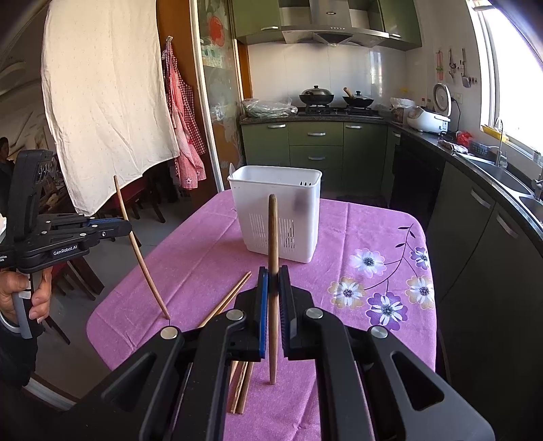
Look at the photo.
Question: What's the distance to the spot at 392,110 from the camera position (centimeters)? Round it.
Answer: 135 cm.

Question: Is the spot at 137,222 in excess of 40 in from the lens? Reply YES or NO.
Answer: YES.

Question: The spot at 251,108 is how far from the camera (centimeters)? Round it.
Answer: 162 cm.

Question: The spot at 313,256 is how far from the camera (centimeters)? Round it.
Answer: 39 cm.

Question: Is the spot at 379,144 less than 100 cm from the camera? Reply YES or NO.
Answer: NO.

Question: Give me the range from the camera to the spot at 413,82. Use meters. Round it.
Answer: 1.37 m.

